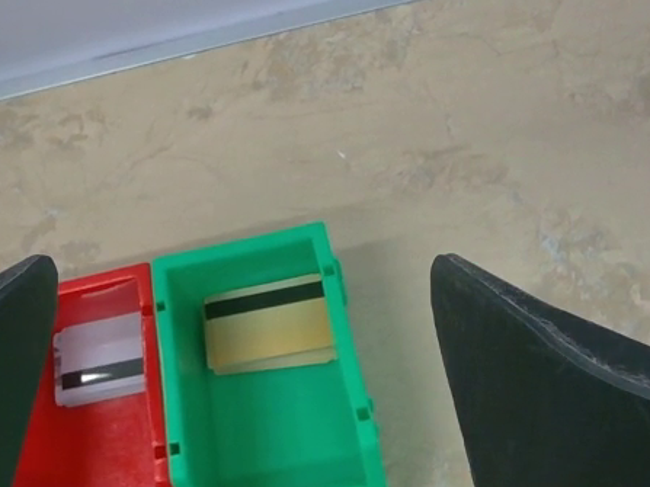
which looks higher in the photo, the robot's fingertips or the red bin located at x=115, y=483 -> The robot's fingertips.
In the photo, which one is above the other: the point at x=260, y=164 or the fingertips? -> The point at x=260, y=164.
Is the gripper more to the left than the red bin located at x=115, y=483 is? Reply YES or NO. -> NO.
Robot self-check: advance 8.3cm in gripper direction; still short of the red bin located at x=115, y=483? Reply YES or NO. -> NO.
